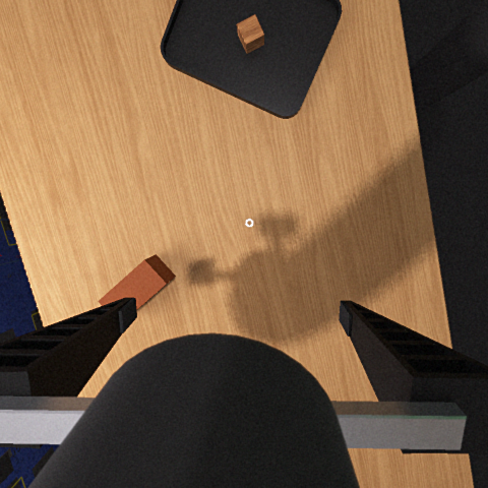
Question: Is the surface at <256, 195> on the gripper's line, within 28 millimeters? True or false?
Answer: false

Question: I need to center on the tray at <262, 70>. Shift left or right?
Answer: Right for the tray at <262, 70>.

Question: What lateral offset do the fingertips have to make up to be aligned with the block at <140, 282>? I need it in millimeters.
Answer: 140 millimeters to the left to line up with the block at <140, 282>.

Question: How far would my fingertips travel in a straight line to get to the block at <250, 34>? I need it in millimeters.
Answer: approx 356 millimeters

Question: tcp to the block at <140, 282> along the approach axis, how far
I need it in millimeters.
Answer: Estimated 229 millimeters.

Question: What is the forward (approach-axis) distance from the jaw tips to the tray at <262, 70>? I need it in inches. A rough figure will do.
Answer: I'd say 12 inches.

